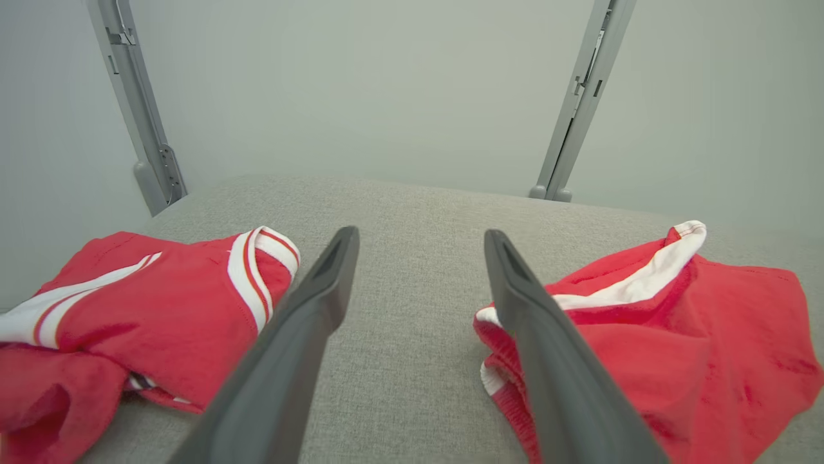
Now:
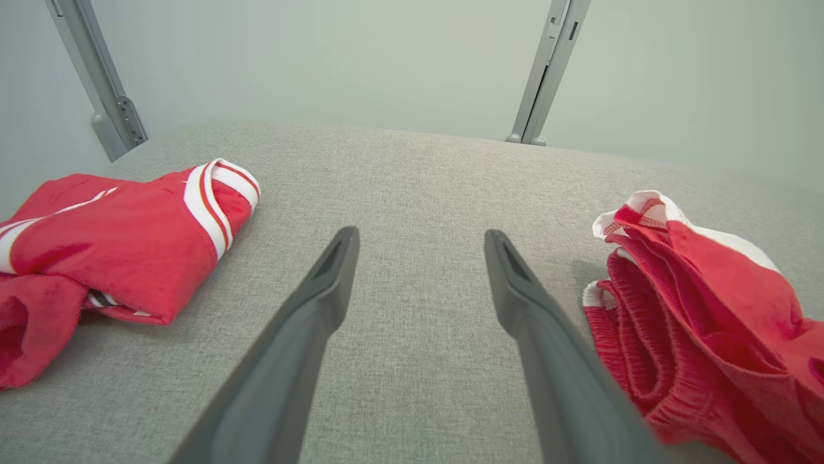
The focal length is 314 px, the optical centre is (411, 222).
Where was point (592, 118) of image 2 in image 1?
[619, 170]
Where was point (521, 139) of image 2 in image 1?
[547, 190]
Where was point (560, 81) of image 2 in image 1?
[585, 135]
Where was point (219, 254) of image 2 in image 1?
[259, 330]
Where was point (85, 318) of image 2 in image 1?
[123, 398]
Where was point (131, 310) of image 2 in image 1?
[170, 396]
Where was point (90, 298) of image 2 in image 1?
[131, 379]
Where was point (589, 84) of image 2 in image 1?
[615, 137]
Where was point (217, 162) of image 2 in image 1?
[261, 230]
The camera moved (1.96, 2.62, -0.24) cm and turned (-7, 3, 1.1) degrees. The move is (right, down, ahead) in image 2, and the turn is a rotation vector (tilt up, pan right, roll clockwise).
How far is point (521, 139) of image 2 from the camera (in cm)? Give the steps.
Match in image 1: (547, 190)
Lens distortion: small
Corrected for the turn = (547, 190) rotated by (7, -3, -1.1) degrees = (529, 149)
Shift in y = 149 - 139 = 10 px
Pixels from centre = 149 - 222 = -73 px
Depth = (focal length × move down - pixels from centre × move ahead) / shift = (314 × 2.62 - (-73) × (-0.24)) / 10 = (822.68 - 17.52) / 10 = 805.16 / 10 = 80.5 cm
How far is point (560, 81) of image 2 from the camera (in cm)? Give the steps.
Match in image 1: (585, 135)
Lens distortion: small
Corrected for the turn = (585, 135) rotated by (7, -3, -1.1) degrees = (569, 92)
Shift in y = 92 - 81 = 11 px
Pixels from centre = 92 - 222 = -130 px
Depth = (focal length × move down - pixels from centre × move ahead) / shift = (314 × 2.62 - (-130) × (-0.24)) / 11 = (822.68 - 31.2) / 11 = 791.48 / 11 = 72.0 cm
